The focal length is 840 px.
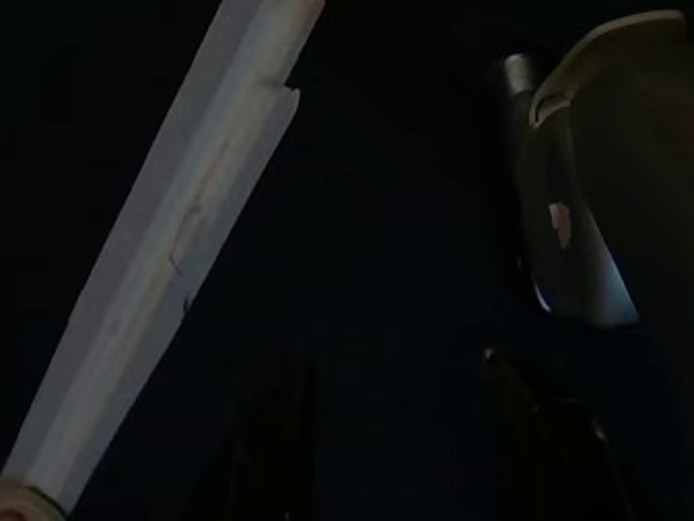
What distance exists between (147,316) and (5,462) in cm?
18.2

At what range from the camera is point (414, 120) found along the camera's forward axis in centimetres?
55.9

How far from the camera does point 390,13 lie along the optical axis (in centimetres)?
54.8

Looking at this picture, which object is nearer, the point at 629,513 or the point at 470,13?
the point at 629,513

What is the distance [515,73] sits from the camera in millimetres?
538

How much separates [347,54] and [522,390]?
49.3cm

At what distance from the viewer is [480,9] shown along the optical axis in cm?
54.0

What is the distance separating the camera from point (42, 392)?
0.640 metres

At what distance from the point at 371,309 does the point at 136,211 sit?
179 mm

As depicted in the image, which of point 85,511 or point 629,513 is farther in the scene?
point 85,511

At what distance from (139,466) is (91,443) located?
4.0 centimetres

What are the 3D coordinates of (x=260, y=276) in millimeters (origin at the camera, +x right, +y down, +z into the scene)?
(-61, 12, 594)

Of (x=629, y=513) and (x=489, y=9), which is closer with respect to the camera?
(x=629, y=513)

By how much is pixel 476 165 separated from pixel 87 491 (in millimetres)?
394

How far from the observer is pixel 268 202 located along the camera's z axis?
582 millimetres

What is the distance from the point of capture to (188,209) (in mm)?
587

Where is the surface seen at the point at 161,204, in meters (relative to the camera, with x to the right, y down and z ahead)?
(-0.129, -0.039, 0.589)

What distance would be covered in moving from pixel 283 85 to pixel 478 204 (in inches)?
6.02

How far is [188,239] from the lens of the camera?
0.591 metres

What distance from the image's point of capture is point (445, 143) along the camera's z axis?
22.00 inches

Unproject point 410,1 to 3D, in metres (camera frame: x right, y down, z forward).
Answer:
(0.041, -0.167, 0.545)
